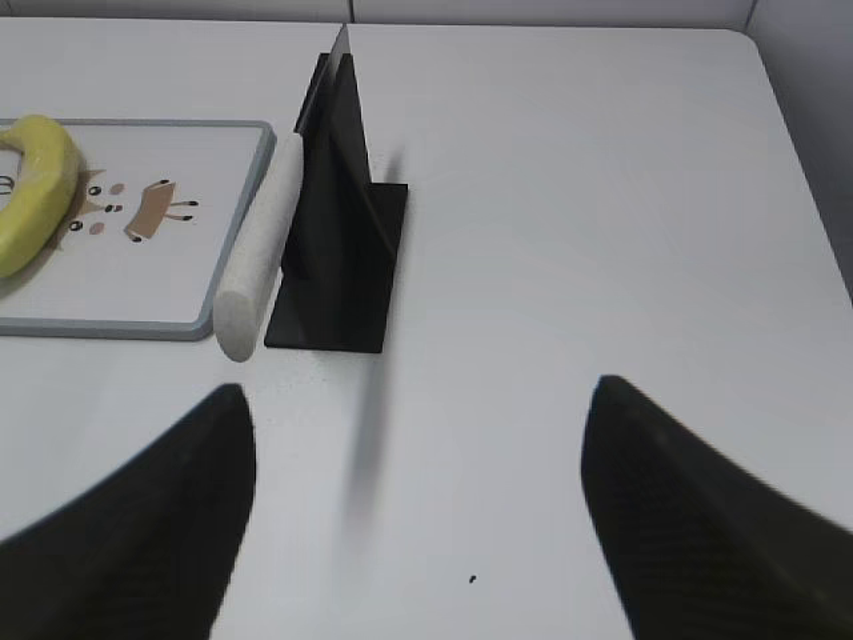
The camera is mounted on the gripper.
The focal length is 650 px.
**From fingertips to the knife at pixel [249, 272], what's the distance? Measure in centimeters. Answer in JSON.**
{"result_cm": 18}

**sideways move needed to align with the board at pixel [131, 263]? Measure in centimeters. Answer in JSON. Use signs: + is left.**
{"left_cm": 20}

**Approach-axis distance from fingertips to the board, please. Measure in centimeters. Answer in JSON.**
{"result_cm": 35}

